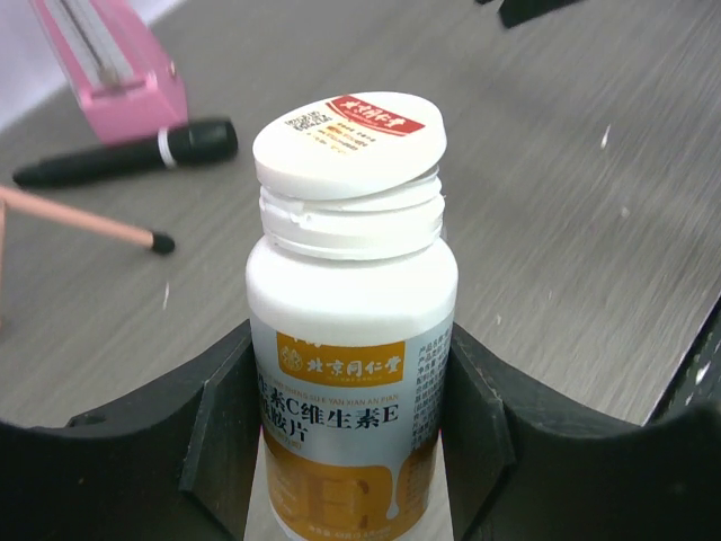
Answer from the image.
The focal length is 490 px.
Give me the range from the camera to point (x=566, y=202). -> Approx. 448 mm.
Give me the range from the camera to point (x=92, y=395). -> Approx. 401 mm.
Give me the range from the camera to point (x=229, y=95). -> Approx. 555 mm.
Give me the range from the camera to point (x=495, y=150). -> Approx. 484 mm.
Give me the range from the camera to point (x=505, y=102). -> Approx. 512 mm.
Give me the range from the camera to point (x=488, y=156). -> Approx. 481 mm.
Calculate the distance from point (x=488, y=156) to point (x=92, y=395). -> Approx. 419 mm.
